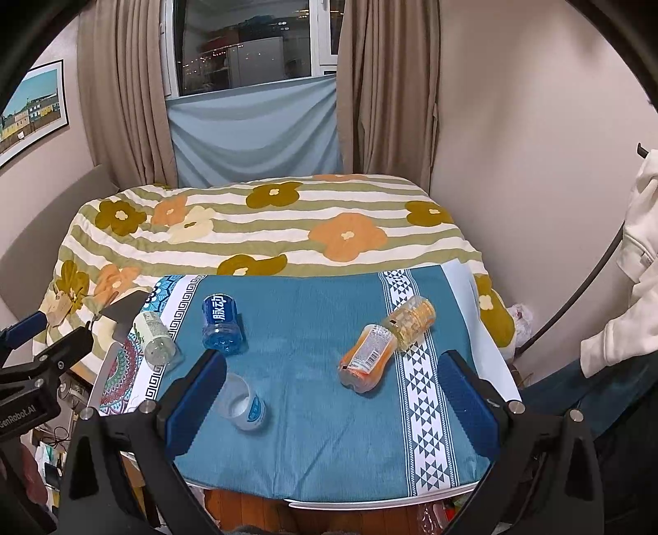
What's the 3D distance the spot at pixel <195, 152> to the spot at pixel <478, 281>? Use inches. Digits only. -> 68
I want to know how far the spot at pixel <181, 273> is from the camera. Use inches. Digits only. -> 32
At what distance from the camera does the spot at pixel <478, 281> appear? Use inches. Digits only. -> 25
